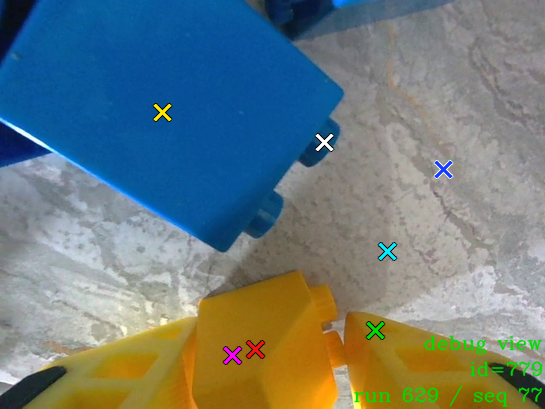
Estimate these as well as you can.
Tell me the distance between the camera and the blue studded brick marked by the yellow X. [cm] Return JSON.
{"result_cm": 4.6}

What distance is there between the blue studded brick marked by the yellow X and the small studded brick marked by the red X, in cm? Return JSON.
{"result_cm": 5.1}

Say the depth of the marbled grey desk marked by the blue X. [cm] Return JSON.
{"result_cm": 9.1}

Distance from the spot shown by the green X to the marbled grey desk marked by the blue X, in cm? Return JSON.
{"result_cm": 4.7}

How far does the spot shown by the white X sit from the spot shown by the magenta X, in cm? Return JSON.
{"result_cm": 4.8}

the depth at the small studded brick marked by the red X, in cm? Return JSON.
{"result_cm": 7.0}

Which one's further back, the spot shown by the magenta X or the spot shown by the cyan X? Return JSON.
{"result": "spot shown by the cyan X"}

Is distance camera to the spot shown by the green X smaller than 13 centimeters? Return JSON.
{"result": true}

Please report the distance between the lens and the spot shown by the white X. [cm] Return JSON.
{"result_cm": 5.3}

